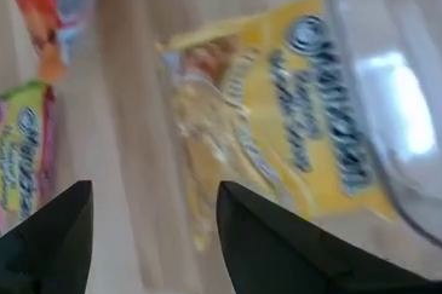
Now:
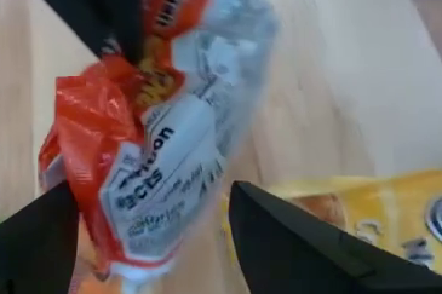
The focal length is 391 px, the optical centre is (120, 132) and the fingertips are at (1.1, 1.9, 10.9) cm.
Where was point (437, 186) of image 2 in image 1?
[293, 13]
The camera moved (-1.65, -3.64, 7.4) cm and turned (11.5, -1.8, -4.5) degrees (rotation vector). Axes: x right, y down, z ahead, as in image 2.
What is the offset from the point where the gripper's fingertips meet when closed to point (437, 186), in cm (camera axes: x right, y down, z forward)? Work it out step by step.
Same point in image 1: (293, 13)
Lens distortion: small
Without the rotation = (293, 13) rotated by (-11.5, 1.8, 4.5) degrees = (307, 108)
Shift in x = 307 - 437 = -130 px
Pixels from centre = 307 - 120 = 187 px
Depth = (focal length * move right - pixels from centre * move ahead) / shift = (391 * (-1.65) - 187 * 7.4) / (-130) = (-645.15 - 1383.8) / (-130) = -2028.95 / (-130) = 15.6 cm
Right of the camera ≈ 12.9 cm
Down from the camera ≈ 2.2 cm
From the fingertips = (right, down, depth) - fingertips = (12.9, 2.2, 15.6) - (1.1, 1.9, 10.9) = (11.8, 0.3, 4.7) cm
Between the fingers? no
